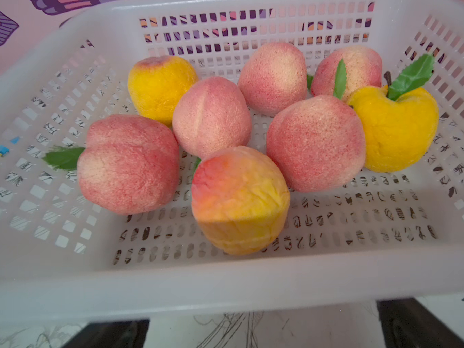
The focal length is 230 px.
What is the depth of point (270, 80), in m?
0.21
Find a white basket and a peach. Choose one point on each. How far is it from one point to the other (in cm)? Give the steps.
White basket: pixel (449, 225), depth ≈ 18.2 cm
Peach: pixel (315, 136), depth ≈ 15.3 cm
Gap across the image ≈ 13.0 cm
Depth gap = 18.2 − 15.3 = 2.9 cm
Distance = √(gap across the image² + depth gap²) = √(13.0² + 2.9²) = 13.3 cm
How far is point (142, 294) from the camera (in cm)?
7.3
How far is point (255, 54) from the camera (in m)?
0.23
